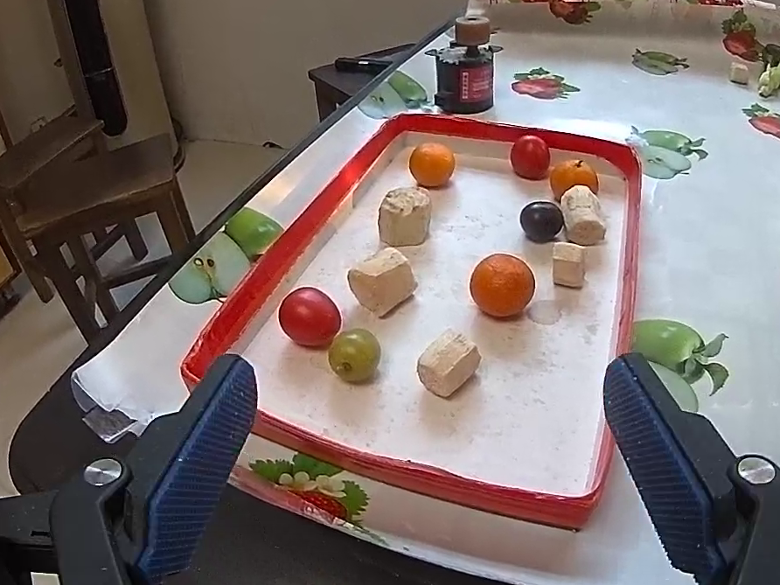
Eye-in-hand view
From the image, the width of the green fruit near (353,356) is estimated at 2.6 cm.
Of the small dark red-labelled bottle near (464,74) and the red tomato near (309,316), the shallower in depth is the red tomato.
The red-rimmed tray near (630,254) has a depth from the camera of 31.2 cm.
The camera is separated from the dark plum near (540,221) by 34.5 cm.
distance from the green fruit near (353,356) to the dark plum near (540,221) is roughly 15.6 cm
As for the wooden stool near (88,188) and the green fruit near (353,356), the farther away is the wooden stool.
